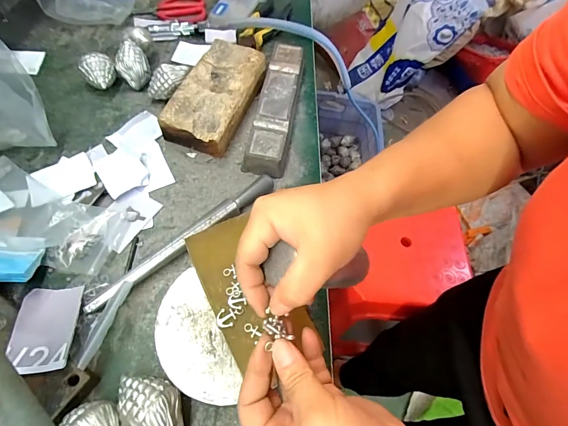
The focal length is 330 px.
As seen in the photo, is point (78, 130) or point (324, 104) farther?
point (324, 104)

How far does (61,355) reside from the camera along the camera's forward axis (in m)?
0.288

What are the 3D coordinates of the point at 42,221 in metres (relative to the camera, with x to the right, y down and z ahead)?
(-0.271, 0.010, 0.370)

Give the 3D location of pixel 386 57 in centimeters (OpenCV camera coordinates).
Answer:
(42.4, -64.1, 135.9)

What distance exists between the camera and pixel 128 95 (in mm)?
496

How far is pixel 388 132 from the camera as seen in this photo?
1.539 meters

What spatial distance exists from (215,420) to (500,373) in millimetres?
251

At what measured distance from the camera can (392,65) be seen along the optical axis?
1.272 m

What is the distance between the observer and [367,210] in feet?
0.702

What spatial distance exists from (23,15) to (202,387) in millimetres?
687

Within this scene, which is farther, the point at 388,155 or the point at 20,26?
the point at 20,26

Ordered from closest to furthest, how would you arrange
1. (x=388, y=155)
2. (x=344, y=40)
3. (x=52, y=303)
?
(x=388, y=155) → (x=52, y=303) → (x=344, y=40)

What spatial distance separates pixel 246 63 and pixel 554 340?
1.512ft

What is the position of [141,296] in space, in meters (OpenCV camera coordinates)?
(-0.151, 0.088, 0.349)

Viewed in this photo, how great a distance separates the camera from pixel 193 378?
28.2 cm

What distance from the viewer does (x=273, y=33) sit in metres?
0.574

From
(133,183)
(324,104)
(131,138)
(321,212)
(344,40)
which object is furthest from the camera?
(344,40)

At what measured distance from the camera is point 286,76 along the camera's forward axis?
498 millimetres

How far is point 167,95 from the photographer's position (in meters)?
0.477

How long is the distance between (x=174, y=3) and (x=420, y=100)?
1282 millimetres

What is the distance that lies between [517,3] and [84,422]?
5.875ft

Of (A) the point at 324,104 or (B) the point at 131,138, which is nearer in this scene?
(B) the point at 131,138

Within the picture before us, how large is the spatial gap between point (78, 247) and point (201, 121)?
210 millimetres
